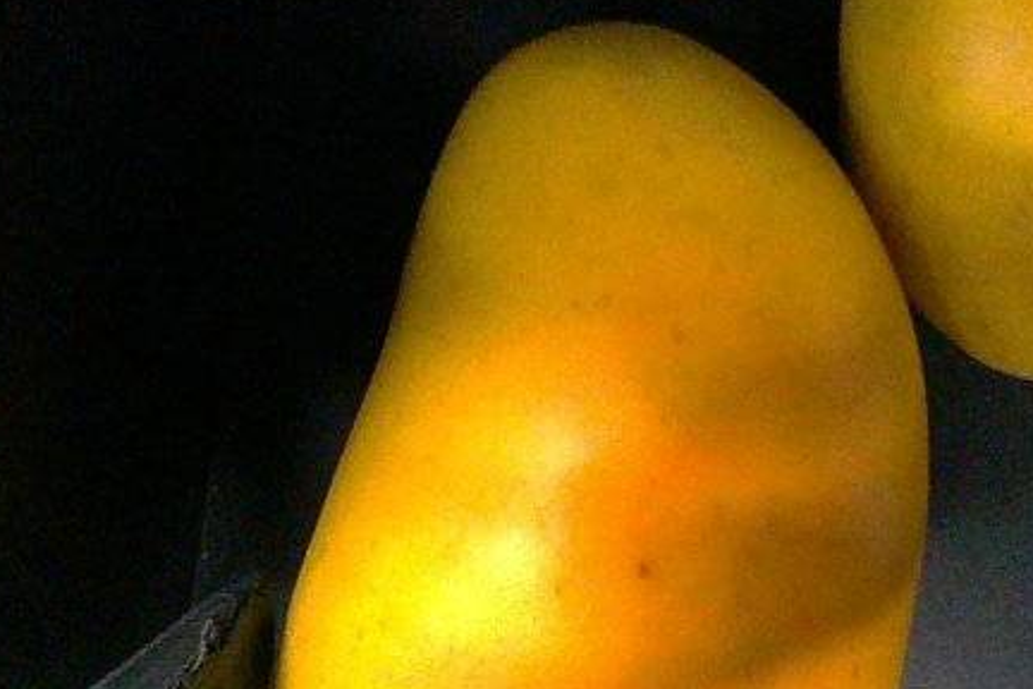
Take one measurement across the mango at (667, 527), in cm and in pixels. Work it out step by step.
Actual size ≈ 5.5 cm
Opposite edges: (339, 469), (920, 573)
Apparent size = √((920 - 339)² + (573 - 469)²) = 590 px
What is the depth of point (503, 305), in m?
0.080
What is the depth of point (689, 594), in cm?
7.7
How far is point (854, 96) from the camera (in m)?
0.104
